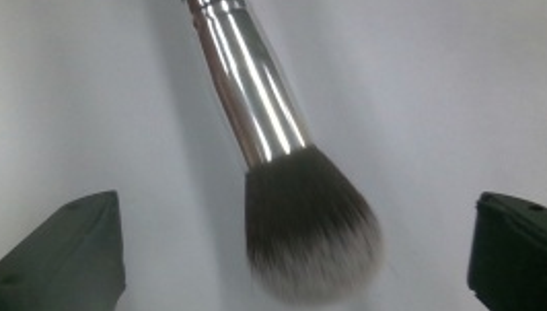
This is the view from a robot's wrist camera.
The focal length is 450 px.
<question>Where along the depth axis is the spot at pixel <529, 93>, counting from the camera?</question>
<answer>18.1 cm.</answer>
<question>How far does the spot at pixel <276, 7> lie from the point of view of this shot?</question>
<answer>18.8 cm.</answer>
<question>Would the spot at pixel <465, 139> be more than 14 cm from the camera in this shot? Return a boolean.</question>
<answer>True</answer>
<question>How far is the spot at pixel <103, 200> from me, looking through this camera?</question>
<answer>9.2 cm.</answer>
